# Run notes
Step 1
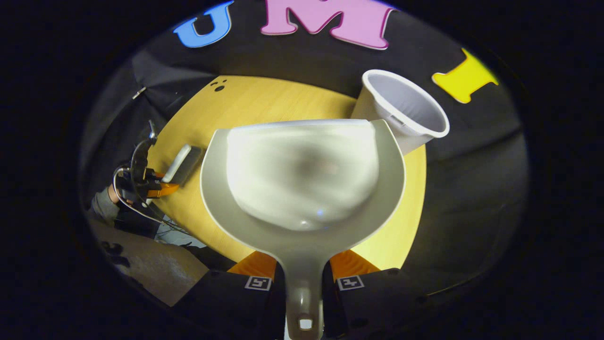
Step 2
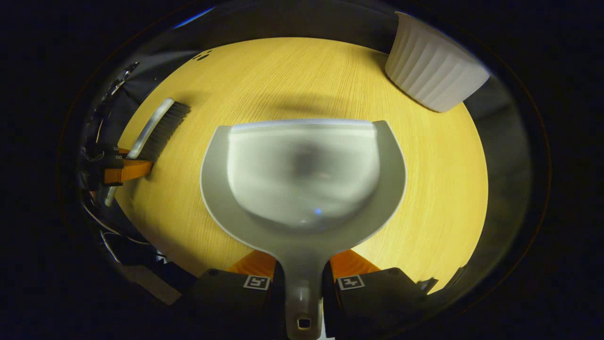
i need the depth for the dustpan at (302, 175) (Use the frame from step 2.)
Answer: 162 millimeters.
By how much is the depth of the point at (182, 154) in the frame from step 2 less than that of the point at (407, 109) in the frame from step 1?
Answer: 133 millimeters.
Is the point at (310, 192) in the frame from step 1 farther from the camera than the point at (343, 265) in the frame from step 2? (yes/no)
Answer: Yes.
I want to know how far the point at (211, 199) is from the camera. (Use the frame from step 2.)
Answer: 129 millimeters.
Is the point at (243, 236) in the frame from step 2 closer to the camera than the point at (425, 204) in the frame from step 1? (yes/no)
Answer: Yes.
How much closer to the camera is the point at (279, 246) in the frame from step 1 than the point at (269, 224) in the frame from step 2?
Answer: 31 millimeters.
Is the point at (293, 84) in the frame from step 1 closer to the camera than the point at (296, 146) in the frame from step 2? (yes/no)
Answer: No.
